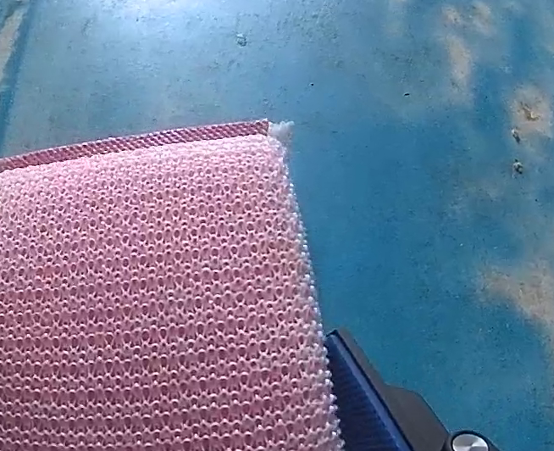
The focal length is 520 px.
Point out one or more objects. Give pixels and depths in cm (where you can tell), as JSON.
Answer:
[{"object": "table", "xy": [304, 28], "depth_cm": 19.0}, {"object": "pink mesh sponge", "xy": [139, 367]}]

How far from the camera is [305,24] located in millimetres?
191

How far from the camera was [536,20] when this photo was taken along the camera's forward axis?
0.645ft

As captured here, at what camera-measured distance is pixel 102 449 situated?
0.086 m

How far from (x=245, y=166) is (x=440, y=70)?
0.098 meters

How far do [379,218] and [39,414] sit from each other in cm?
10.5

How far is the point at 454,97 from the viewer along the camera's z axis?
0.173 metres

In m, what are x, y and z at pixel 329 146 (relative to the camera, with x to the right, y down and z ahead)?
(0.017, -0.024, 0.163)

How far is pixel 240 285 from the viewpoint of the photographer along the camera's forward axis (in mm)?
106

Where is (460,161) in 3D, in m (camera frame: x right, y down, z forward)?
(0.060, -0.019, 0.161)

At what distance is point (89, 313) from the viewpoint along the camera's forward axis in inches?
3.92

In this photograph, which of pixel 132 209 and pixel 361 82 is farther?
pixel 361 82

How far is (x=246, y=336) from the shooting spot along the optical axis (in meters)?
0.099

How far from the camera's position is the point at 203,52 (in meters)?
0.184

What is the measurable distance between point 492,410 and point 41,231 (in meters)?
0.123

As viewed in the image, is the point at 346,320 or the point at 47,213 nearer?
the point at 47,213

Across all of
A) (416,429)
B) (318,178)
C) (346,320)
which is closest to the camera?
(416,429)

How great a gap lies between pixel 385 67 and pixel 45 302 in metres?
0.140
